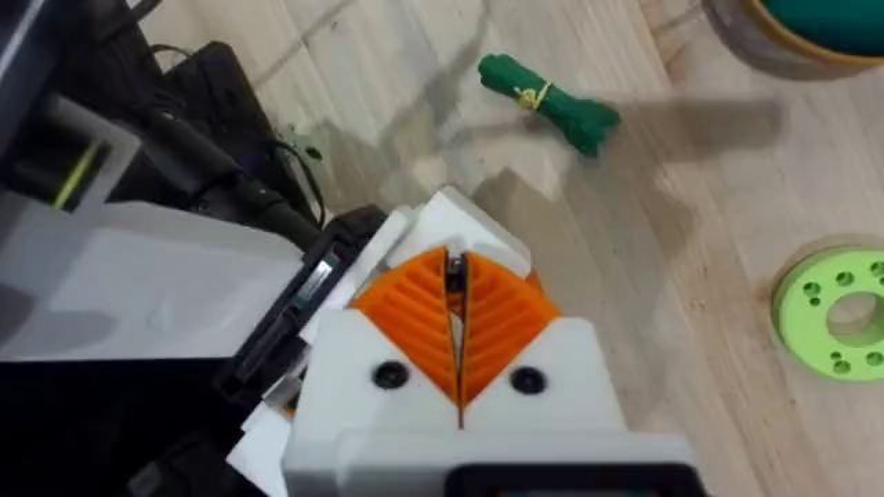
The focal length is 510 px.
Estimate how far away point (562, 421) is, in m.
0.113
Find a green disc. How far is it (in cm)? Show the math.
Pixel: (843, 271)
Edges: (828, 250), (828, 376)
Apparent size = 376 - 250 = 126 px
Actual size ≈ 8.5 cm
Depth = focal length · actual size / apparent size = 510 · 8.5 / 126 = 34.4 cm
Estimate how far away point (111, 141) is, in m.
0.136
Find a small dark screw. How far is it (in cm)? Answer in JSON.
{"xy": [391, 373], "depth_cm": 12.6}
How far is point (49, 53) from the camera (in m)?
0.106
